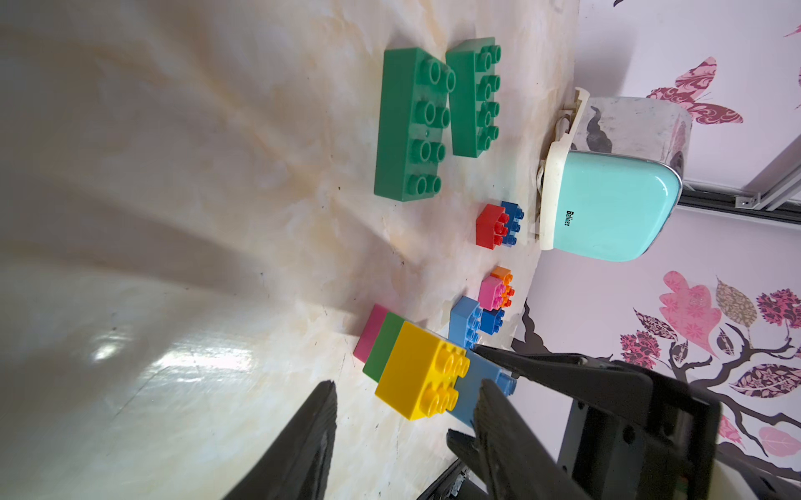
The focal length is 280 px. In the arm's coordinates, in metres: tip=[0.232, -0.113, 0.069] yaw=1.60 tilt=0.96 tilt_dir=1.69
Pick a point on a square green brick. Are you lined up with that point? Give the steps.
Square green brick: pixel (368, 370)
Where the gripper would land if it went straight down: (299, 331)
Gap right in the picture ~ 0.020 m
Gap up in the picture ~ -0.026 m
Picture right, in the arm's axes = (cos(yaw), sin(yaw)) = (cos(1.60), sin(1.60)) = (-0.029, 1.000)
Picture up, in the arm's axes = (-sin(yaw), cos(yaw)) = (-1.000, -0.029)
Move = gap right * picture right + gap up * picture up = 0.020 * (-0.029, 1.000) + (-0.026) * (-1.000, -0.029) = (0.025, 0.021) m
New position = tip + move = (0.232, -0.113) + (0.025, 0.021) = (0.257, -0.092) m
Distance to move = sqrt(0.025**2 + 0.021**2) = 0.033 m
Lined up (within 0.02 m)? 0.033 >= 0.02, so no
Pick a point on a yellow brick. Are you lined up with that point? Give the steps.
Yellow brick: pixel (426, 363)
Where the gripper would land if it went straight down: (299, 331)
Gap right in the picture ~ 0.022 m
Gap up in the picture ~ -0.005 m
Picture right, in the arm's axes = (cos(yaw), sin(yaw)) = (cos(1.60), sin(1.60)) = (-0.029, 1.000)
Picture up, in the arm's axes = (-sin(yaw), cos(yaw)) = (-1.000, -0.029)
Move = gap right * picture right + gap up * picture up = 0.022 * (-0.029, 1.000) + (-0.005) * (-1.000, -0.029) = (0.004, 0.022) m
New position = tip + move = (0.232, -0.113) + (0.004, 0.022) = (0.236, -0.091) m
Distance to move = sqrt(0.004**2 + 0.022**2) = 0.022 m
Lined up (within 0.02 m)? 0.022 >= 0.02, so no
